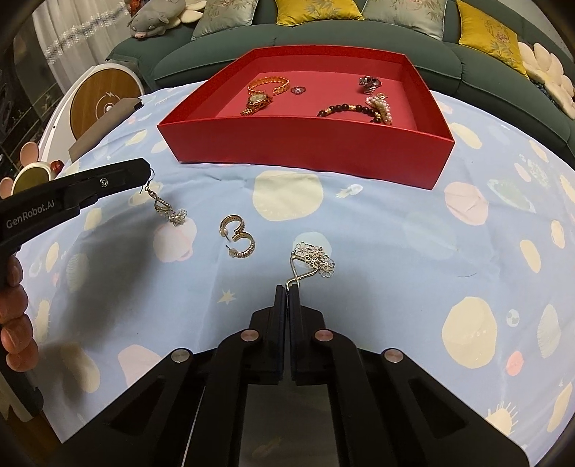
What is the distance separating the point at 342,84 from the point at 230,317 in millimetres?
309

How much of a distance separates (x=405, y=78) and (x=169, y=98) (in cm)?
39.3

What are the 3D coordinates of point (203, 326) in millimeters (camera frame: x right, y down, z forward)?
(-52, 58, 123)

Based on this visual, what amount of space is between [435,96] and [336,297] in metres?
0.317

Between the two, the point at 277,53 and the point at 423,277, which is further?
the point at 277,53

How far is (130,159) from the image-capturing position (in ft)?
0.791

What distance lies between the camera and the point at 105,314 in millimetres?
132

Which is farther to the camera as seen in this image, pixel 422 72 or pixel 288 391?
pixel 422 72

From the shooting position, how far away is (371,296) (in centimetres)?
12.0

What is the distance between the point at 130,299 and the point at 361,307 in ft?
0.541

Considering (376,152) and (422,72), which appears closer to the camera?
(376,152)

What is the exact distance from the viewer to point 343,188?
0.159 m

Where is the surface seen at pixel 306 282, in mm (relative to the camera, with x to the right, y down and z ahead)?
(11, 29, 130)

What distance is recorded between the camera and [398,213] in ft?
0.473

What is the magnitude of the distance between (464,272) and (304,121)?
0.147 meters

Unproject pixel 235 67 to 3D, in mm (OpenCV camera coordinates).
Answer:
(-73, -234, 247)

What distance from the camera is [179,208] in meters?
0.176

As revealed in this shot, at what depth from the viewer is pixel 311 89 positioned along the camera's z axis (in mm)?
255

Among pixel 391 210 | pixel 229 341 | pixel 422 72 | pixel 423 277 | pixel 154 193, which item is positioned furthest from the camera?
pixel 422 72

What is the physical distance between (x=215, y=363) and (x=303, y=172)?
0.487 ft

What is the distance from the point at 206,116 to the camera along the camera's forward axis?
22.6 centimetres

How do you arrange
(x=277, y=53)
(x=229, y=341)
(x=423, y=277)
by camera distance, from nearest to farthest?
(x=229, y=341) < (x=423, y=277) < (x=277, y=53)

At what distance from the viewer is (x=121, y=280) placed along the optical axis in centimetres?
14.7
